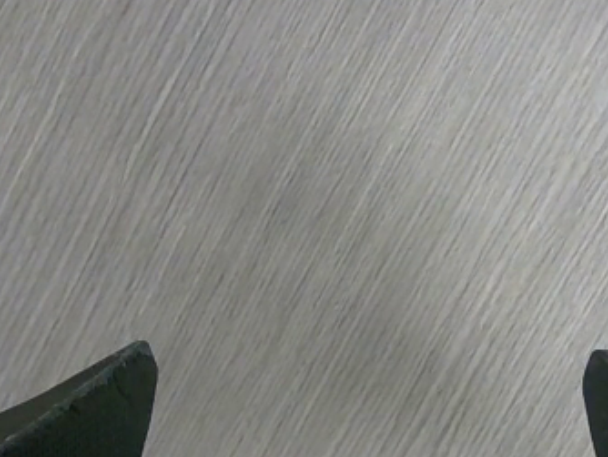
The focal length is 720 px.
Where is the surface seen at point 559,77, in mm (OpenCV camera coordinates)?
(96, -57, 261)

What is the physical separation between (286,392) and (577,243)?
0.408 feet

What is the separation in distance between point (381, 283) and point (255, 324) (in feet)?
0.164

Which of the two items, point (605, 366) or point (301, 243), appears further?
point (301, 243)

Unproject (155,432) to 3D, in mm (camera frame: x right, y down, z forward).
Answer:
(-56, 78, 277)

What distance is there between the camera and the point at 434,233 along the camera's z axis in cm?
26.7

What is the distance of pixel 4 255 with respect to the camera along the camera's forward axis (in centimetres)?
28.3

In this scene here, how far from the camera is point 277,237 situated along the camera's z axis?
0.273 meters

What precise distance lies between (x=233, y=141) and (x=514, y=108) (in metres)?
0.105

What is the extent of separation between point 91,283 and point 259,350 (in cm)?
6.8

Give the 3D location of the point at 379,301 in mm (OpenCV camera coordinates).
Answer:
(29, 28, 269)

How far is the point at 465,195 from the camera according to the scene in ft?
0.870

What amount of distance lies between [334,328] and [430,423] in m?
0.052

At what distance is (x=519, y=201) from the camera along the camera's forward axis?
26.3 cm

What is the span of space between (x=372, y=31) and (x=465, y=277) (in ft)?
0.321

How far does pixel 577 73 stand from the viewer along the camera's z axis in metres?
0.261

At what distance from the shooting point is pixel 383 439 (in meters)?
0.269

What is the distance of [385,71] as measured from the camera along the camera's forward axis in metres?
0.268

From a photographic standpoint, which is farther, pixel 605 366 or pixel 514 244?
pixel 514 244

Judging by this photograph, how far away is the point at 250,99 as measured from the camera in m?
0.274

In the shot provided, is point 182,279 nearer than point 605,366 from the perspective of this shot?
No
